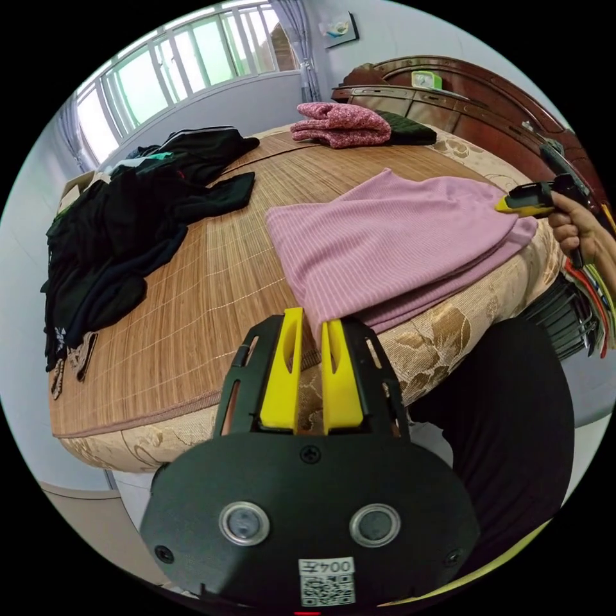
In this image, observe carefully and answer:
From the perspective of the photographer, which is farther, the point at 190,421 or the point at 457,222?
the point at 457,222

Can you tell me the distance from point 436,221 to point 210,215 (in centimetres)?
61.5

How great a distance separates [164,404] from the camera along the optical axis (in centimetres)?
22.1

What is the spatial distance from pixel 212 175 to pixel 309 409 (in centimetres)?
99.3

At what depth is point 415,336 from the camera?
0.226 metres

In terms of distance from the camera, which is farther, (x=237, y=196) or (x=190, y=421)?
(x=237, y=196)

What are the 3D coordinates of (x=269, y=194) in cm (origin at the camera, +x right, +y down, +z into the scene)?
(-11.9, -35.8, 47.3)

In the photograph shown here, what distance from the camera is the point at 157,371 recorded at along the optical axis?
253 mm

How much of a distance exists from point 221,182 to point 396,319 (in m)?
0.750

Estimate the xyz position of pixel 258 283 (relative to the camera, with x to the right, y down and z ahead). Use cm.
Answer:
(-8.9, -5.2, 30.6)

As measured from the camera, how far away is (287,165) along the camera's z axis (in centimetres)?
59.0

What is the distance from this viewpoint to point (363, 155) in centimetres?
57.9

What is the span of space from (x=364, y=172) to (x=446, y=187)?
10.64 inches

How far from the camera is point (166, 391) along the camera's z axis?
0.764 feet

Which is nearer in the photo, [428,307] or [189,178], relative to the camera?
[428,307]

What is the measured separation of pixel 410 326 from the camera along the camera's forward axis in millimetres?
231

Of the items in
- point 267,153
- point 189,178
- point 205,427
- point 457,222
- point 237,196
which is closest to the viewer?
point 205,427

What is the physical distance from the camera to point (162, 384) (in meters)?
0.239

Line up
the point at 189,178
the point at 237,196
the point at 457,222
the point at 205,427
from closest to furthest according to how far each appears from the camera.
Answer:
the point at 205,427, the point at 457,222, the point at 237,196, the point at 189,178

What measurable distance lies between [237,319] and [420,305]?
27.9 cm

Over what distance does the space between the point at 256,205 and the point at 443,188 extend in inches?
21.29

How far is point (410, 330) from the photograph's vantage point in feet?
0.752

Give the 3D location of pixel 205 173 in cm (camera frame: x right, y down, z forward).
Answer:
(-47.6, -64.1, 60.1)
